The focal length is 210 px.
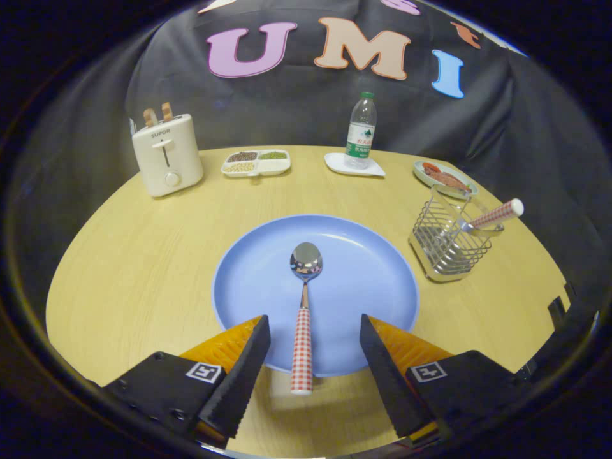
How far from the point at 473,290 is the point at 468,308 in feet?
0.127

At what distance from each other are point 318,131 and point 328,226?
0.557 metres

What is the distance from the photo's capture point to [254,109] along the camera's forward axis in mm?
585

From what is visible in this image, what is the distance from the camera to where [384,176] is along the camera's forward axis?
1.616 ft

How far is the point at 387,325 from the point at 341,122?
732 millimetres

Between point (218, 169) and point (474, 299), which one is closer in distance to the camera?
point (474, 299)

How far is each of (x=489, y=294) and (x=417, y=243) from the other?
0.148 metres

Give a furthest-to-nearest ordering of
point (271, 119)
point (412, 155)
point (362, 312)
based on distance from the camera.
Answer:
point (412, 155)
point (271, 119)
point (362, 312)

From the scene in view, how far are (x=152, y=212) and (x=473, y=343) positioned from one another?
21.32 inches

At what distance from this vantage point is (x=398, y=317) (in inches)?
6.79

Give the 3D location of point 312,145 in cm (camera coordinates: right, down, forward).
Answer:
(2.0, -35.1, 70.0)

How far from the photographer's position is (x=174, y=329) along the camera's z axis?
159 millimetres

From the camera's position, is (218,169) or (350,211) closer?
(350,211)

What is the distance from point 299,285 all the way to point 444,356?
0.534 feet

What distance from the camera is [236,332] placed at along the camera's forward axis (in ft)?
0.374

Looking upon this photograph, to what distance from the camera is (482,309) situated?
179 millimetres

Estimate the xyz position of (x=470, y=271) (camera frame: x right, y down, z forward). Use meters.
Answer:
(0.245, 0.070, 0.235)

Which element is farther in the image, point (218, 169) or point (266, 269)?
point (218, 169)

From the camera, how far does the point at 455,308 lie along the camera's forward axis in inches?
7.43

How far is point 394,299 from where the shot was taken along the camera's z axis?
192 mm

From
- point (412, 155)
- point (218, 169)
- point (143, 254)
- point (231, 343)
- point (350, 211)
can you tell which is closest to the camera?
point (231, 343)

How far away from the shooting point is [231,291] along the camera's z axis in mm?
196

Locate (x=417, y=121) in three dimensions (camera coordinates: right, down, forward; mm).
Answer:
(419, -491, 623)
